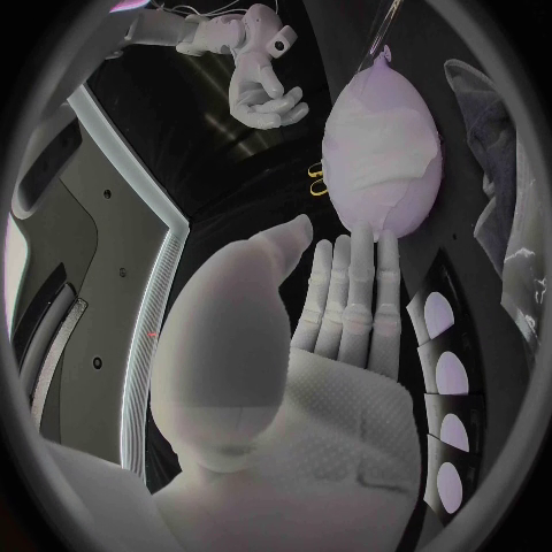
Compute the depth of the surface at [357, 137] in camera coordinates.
Depth: 4.5 in.
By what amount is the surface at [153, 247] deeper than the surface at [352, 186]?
40.6 in behind.
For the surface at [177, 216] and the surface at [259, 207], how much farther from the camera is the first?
Approximately 13.3 in.
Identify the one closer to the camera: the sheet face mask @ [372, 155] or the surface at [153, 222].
The sheet face mask @ [372, 155] is closer to the camera.
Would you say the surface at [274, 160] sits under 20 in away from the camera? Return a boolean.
false
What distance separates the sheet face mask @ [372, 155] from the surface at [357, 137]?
Roughly 0.8 in in a straight line.
